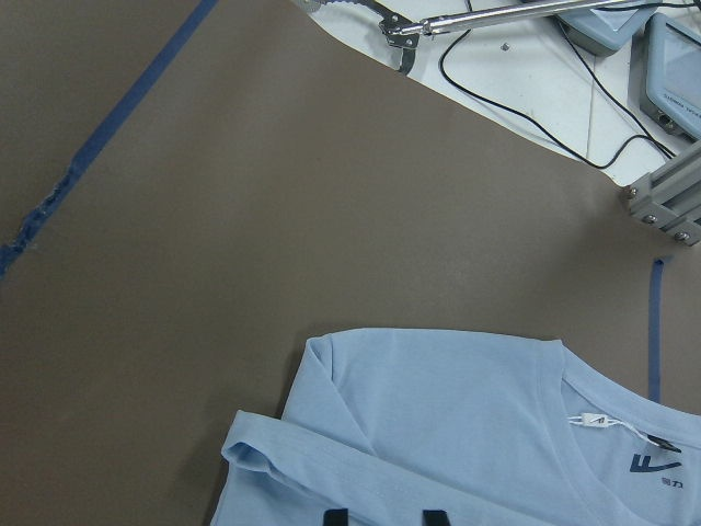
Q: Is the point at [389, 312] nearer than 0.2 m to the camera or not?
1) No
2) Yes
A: 1
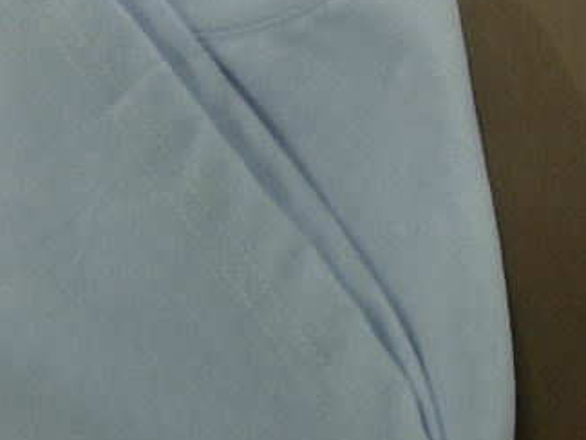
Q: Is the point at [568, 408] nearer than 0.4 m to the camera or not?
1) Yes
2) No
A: 1
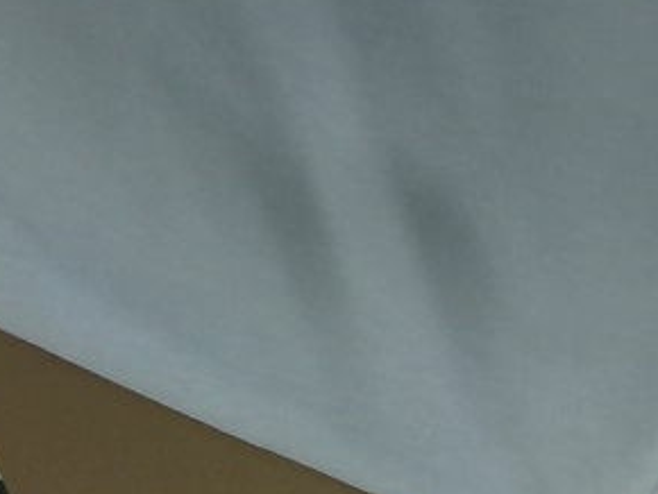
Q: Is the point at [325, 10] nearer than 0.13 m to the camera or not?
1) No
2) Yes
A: 1
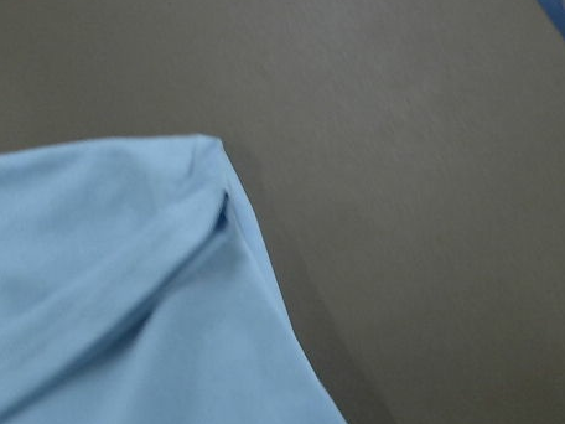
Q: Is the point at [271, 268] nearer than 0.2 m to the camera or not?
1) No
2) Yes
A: 1
